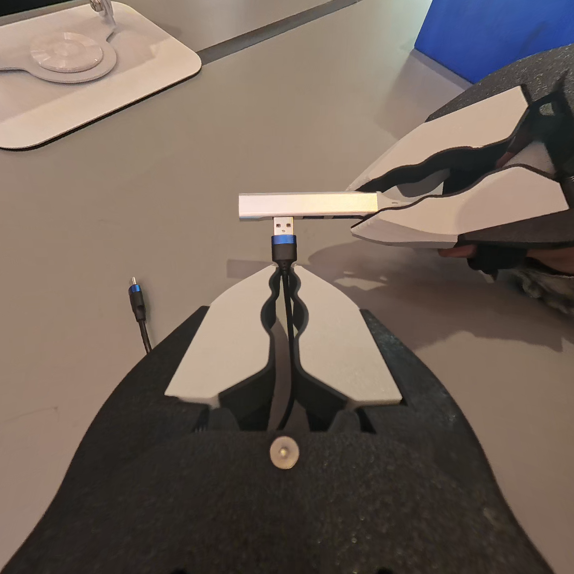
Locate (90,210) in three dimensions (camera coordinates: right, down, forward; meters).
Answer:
(-0.160, -0.062, 0.196)

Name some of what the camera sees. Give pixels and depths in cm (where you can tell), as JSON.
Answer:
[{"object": "grey table", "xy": [217, 155], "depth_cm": 23.7}, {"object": "black usb cable", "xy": [288, 326]}, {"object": "silver hub", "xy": [307, 203], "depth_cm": 14.4}]

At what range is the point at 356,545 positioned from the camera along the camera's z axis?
3.9cm

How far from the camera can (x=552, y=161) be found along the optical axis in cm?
11.9

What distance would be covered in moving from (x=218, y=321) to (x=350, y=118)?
1.020ft

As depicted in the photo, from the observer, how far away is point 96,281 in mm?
176

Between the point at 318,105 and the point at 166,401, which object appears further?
the point at 318,105

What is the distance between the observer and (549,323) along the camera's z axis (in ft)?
0.719

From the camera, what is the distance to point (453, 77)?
1.179 ft

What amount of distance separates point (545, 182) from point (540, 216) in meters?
0.016

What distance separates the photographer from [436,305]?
210 mm

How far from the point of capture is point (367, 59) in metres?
0.343

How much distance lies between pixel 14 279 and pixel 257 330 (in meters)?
0.200

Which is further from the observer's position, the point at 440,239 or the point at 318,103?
the point at 318,103

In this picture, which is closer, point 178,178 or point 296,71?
point 178,178

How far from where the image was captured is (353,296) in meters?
0.202

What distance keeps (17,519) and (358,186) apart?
0.259 m

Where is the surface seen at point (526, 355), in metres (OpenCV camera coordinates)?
(0.202, 0.058, 0.204)
